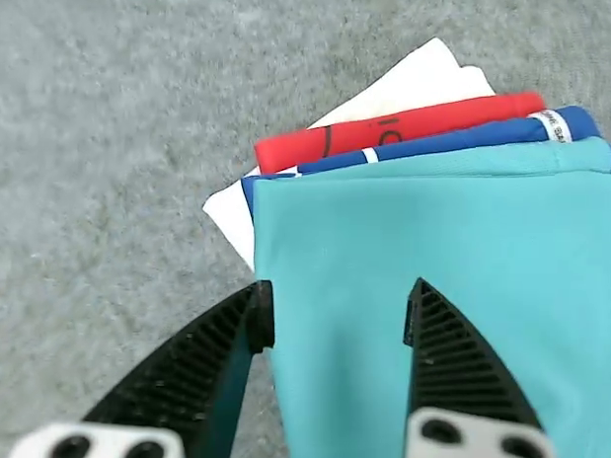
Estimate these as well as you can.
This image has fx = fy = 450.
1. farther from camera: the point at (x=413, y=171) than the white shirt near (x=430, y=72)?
No
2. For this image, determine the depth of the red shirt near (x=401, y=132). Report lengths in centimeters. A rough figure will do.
22 cm or so.
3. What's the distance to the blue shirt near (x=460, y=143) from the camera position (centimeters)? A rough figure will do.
It's about 21 cm away.
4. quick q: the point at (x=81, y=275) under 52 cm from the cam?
Yes
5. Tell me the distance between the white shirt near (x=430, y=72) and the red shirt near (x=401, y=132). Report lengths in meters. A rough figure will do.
Close to 0.06 m.
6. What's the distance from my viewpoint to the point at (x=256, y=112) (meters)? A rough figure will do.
Roughly 0.25 m from the viewpoint.
